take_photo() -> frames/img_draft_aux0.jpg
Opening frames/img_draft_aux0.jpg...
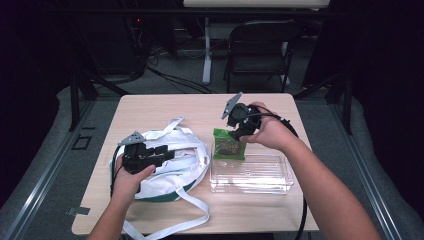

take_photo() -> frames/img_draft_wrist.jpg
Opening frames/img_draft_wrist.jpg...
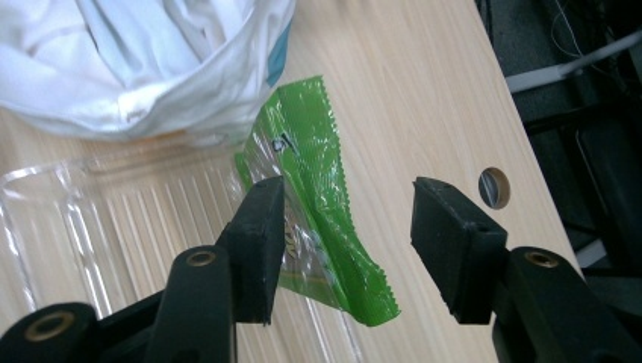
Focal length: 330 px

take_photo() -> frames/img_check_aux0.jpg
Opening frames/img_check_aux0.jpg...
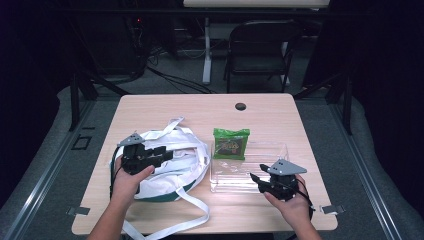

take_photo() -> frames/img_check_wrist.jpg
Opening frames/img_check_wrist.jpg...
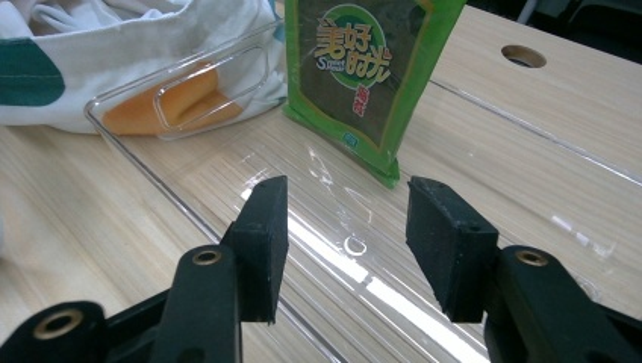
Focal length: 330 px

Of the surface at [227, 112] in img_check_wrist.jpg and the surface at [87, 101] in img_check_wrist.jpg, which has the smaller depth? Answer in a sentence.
The surface at [87, 101] in img_check_wrist.jpg is closest.

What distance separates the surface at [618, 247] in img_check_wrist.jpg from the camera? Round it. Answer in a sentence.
I'd say 22 centimetres.

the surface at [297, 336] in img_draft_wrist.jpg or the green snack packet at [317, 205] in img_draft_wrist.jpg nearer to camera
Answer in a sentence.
That would be the green snack packet at [317, 205] in img_draft_wrist.jpg.

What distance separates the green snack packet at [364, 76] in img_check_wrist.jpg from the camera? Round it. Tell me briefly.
20 centimetres or so.

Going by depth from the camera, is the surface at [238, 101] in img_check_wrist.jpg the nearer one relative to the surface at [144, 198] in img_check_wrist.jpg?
No

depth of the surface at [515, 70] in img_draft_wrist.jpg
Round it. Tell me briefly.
About 129 centimetres from the camera.

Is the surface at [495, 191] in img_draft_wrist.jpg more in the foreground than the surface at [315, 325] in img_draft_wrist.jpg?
No

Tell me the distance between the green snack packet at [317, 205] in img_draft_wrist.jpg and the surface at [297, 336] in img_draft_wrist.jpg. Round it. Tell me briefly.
18 centimetres

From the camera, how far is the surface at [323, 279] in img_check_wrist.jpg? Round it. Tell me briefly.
19 centimetres, roughly.

